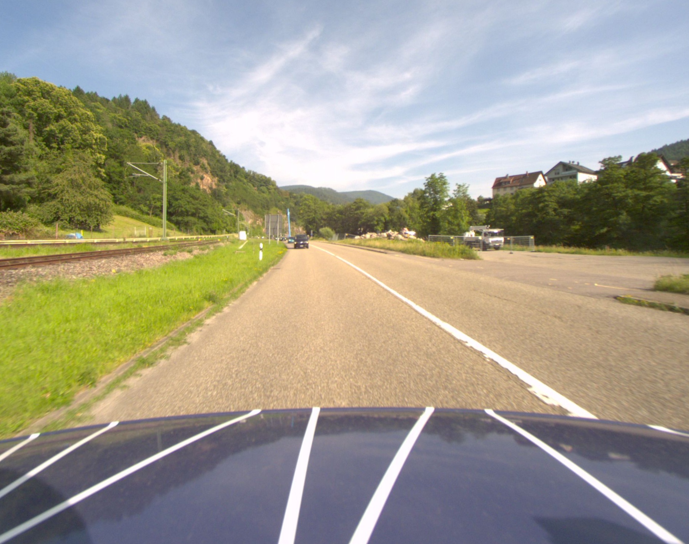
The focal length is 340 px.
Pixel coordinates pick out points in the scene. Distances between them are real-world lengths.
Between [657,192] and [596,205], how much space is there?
9327mm

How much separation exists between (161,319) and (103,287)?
13.4 feet

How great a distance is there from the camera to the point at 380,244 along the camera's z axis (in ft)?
124

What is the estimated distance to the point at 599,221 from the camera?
2960 inches

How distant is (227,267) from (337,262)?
25.3 feet

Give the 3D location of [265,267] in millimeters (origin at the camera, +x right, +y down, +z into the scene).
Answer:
(-3984, -222, 16424)

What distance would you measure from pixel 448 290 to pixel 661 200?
94156 mm

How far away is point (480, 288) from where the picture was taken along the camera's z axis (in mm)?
10427

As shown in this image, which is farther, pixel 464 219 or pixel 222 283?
pixel 464 219

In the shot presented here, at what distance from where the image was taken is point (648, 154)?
72.8m

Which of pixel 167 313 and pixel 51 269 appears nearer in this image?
pixel 167 313

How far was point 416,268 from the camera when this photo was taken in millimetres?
16555

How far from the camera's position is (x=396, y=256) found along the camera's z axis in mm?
26079

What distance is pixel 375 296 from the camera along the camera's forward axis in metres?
9.34

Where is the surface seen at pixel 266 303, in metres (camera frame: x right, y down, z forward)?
(-2.06, 0.79, 8.66)

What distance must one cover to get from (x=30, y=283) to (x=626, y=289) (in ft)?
52.8

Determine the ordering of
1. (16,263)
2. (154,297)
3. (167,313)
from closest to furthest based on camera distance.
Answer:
(167,313)
(154,297)
(16,263)

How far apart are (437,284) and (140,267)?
434 inches

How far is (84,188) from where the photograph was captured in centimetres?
4713

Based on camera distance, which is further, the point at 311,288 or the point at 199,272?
the point at 199,272

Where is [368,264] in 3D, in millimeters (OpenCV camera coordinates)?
(1296, -523, 19989)

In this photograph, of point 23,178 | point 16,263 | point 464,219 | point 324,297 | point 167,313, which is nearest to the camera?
point 167,313

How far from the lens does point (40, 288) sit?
7249mm
